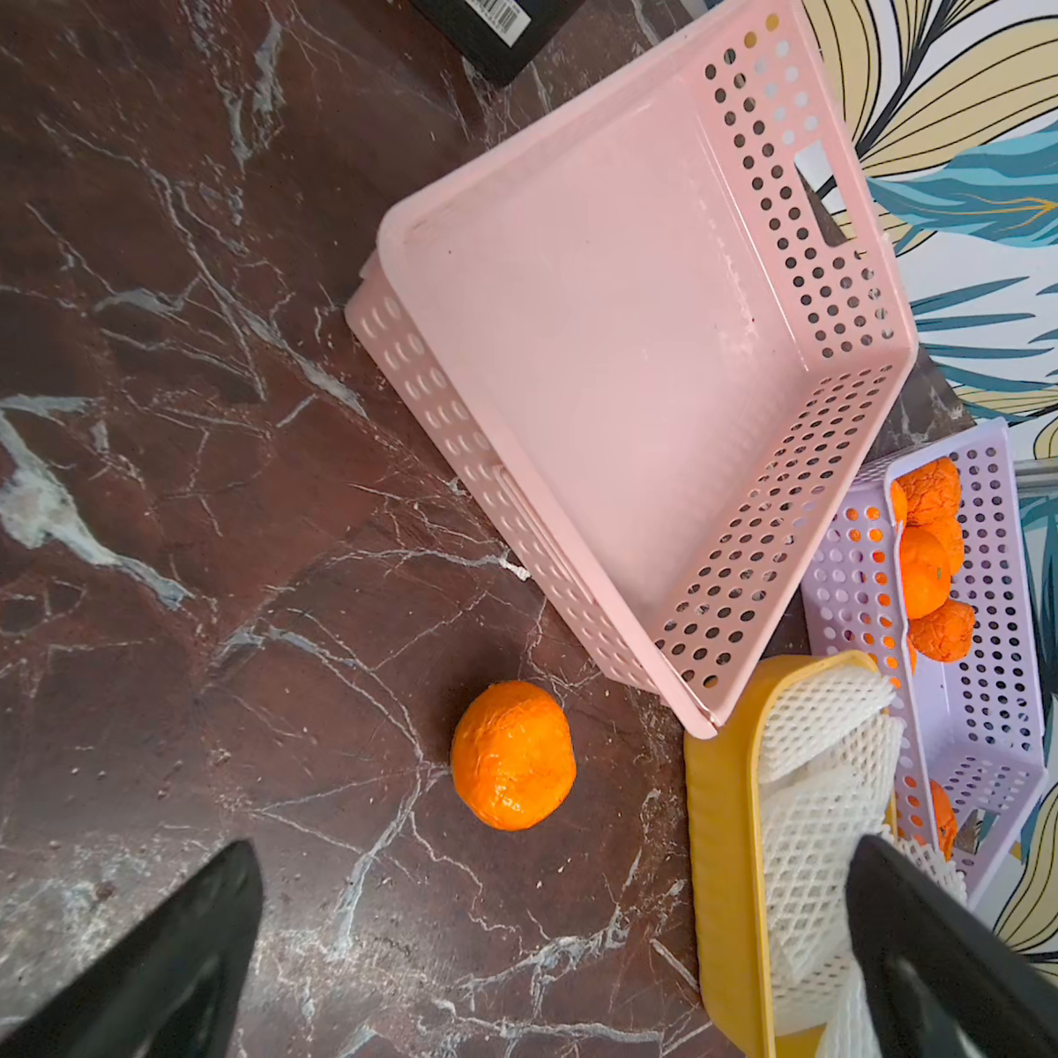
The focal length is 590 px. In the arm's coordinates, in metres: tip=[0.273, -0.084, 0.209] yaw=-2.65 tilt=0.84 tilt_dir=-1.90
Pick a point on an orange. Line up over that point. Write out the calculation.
Orange: at (516, 765)
Where the gripper would land: (255, 683)
Error right in the image ~ 0.100 m
Error up in the image ~ -0.040 m
Image right, in the arm's axes = (cos(yaw), sin(yaw)) = (cos(-2.65), sin(-2.65)) = (-0.882, -0.472)
Image up, in the arm's axes = (-sin(yaw), cos(yaw)) = (0.472, -0.882)
Move = error right * image right + error up * image up = 0.100 * (-0.882, -0.472) + (-0.040) * (0.472, -0.882) = (-0.107, -0.012) m
Goal = tip + move = (0.273, -0.084) + (-0.107, -0.012) = (0.166, -0.096) m
Distance to move = sqrt((-0.107)**2 + (-0.012)**2) = 0.108 m
Lined up before moving (within 0.02 m)? 0.108 >= 0.02, so no
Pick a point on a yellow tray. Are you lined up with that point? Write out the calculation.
Yellow tray: at (722, 758)
Where the gripper would land: (255, 683)
Error right in the image ~ 0.247 m
Error up in the image ~ -0.063 m
Image right, in the arm's axes = (cos(yaw), sin(yaw)) = (cos(-2.65), sin(-2.65)) = (-0.882, -0.472)
Image up, in the arm's axes = (-sin(yaw), cos(yaw)) = (0.472, -0.882)
Move = error right * image right + error up * image up = 0.247 * (-0.882, -0.472) + (-0.063) * (0.472, -0.882) = (-0.248, -0.061) m
Goal = tip + move = (0.273, -0.084) + (-0.248, -0.061) = (0.025, -0.145) m
Distance to move = sqrt((-0.248)**2 + (-0.061)**2) = 0.255 m
Lined up (within 0.02 m)? 0.255 >= 0.02, so no
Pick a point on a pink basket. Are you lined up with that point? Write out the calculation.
Pink basket: at (645, 361)
Where the gripper would land: (255, 683)
Error right in the image ~ 0.223 m
Error up in the image ~ 0.169 m
Image right, in the arm's axes = (cos(yaw), sin(yaw)) = (cos(-2.65), sin(-2.65)) = (-0.882, -0.472)
Image up, in the arm's axes = (-sin(yaw), cos(yaw)) = (0.472, -0.882)
Move = error right * image right + error up * image up = 0.223 * (-0.882, -0.472) + 0.169 * (0.472, -0.882) = (-0.117, -0.254) m
Goal = tip + move = (0.273, -0.084) + (-0.117, -0.254) = (0.156, -0.338) m
Distance to move = sqrt((-0.117)**2 + (-0.254)**2) = 0.280 m
Lined up (within 0.02 m)? 0.280 >= 0.02, so no
